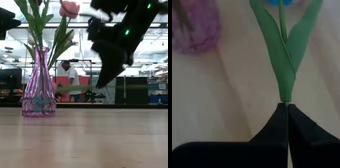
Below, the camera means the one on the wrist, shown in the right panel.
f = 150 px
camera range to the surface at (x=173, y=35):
143 mm
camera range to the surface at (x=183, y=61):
176 mm
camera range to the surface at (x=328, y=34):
204 mm
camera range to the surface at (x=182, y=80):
171 mm
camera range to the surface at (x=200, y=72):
174 mm
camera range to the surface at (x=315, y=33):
202 mm
